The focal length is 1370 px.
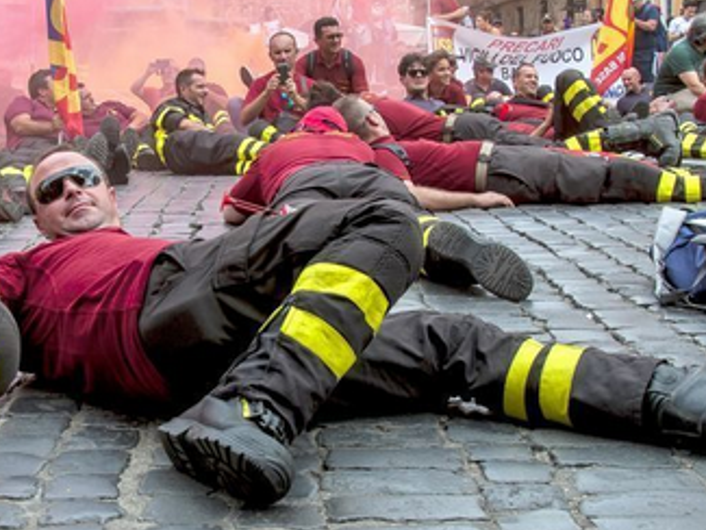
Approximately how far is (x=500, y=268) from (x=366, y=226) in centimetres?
222

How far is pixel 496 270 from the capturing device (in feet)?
17.7

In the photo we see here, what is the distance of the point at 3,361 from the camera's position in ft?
8.50

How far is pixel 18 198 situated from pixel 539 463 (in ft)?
18.9

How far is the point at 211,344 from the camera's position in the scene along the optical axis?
3.33m

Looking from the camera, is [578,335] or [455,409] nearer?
[455,409]

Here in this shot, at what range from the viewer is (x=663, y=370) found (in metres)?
3.43

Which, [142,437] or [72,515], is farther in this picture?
[142,437]

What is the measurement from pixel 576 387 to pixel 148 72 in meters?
13.7

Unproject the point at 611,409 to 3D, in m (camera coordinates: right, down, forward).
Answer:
(0.63, 0.35, 3.42)

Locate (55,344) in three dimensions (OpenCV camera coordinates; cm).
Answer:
(-81, 22, 367)

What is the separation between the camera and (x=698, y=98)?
11969 mm

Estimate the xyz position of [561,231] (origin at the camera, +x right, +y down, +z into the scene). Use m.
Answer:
(1.09, -0.18, 7.32)

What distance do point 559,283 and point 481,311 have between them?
0.64 meters

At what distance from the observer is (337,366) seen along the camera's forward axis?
312 cm

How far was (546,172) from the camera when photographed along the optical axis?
27.0ft

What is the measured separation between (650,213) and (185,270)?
488 cm

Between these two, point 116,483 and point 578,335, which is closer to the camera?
point 116,483

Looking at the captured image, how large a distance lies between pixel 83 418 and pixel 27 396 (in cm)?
30

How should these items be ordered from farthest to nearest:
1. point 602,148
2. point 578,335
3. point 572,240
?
point 602,148
point 572,240
point 578,335

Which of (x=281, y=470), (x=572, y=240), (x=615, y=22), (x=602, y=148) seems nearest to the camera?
(x=281, y=470)

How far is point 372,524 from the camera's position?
2889mm

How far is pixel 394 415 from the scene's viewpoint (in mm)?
3695
